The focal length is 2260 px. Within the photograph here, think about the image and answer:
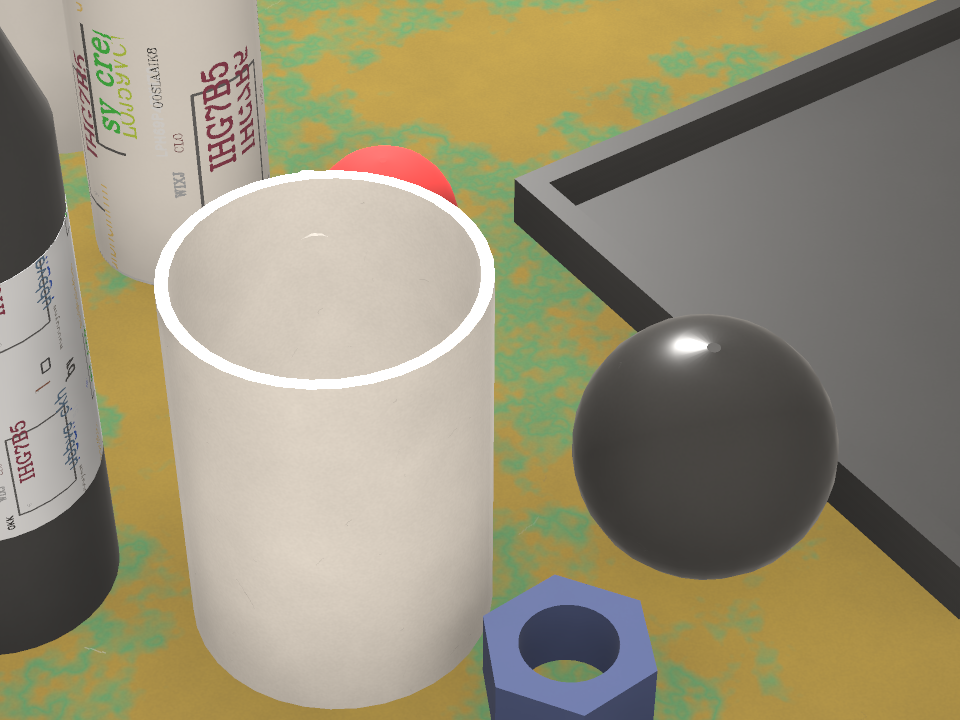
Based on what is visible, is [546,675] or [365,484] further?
[546,675]

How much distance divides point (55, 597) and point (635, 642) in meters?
0.143

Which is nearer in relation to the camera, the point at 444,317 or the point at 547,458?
the point at 444,317

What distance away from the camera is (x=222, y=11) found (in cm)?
60.7

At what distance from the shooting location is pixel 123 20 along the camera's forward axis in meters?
0.600

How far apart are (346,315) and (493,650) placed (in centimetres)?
9.1

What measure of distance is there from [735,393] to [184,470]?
0.131 meters

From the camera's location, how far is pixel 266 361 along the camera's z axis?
22.23 inches

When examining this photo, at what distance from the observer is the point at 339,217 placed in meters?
0.541

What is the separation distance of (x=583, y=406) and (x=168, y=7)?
15.4cm

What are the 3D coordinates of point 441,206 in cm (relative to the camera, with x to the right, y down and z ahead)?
(-0.9, -3.6, 52.5)

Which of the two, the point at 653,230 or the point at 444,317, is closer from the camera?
the point at 444,317

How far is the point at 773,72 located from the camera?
0.720 metres

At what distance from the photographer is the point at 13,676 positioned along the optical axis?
55.7 cm

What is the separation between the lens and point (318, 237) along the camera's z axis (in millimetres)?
545

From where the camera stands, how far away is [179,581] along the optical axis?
58.1 centimetres

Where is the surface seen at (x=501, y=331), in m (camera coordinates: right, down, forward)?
(0.006, -0.008, 0.653)
